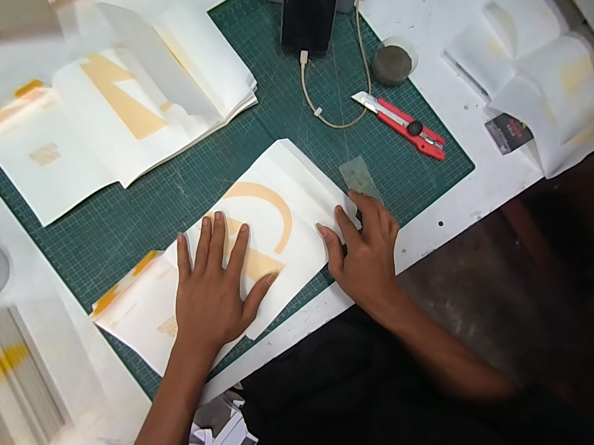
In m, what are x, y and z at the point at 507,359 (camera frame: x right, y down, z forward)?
(0.878, 0.571, 1.104)

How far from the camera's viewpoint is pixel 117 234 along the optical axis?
372 millimetres

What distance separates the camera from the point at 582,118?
43.5 centimetres

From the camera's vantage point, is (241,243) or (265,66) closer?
(241,243)

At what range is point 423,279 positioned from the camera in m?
1.131

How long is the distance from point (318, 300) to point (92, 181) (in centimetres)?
36.1

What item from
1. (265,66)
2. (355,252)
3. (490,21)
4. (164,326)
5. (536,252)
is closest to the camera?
(355,252)

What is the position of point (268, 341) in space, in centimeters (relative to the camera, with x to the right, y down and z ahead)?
(-4.1, 17.2, 38.3)

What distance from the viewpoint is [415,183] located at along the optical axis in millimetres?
418

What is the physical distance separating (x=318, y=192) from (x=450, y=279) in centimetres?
99.5

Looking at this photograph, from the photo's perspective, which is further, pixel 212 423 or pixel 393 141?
pixel 212 423

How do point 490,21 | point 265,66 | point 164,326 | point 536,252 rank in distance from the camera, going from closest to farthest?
1. point 164,326
2. point 265,66
3. point 490,21
4. point 536,252

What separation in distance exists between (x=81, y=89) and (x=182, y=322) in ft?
1.139

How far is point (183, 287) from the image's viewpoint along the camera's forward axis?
343 mm

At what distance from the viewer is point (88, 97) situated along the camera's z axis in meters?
0.365

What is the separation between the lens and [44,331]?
35.8 cm

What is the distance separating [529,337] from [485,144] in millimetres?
1128

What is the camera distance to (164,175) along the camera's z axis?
1.258 feet

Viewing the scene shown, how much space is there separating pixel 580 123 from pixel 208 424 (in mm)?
1355

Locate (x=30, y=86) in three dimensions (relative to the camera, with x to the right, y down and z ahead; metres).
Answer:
(-0.359, -0.183, 0.356)

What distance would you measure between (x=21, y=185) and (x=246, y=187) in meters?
0.301

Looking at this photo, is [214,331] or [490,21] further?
[490,21]

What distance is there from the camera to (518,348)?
1.107 m
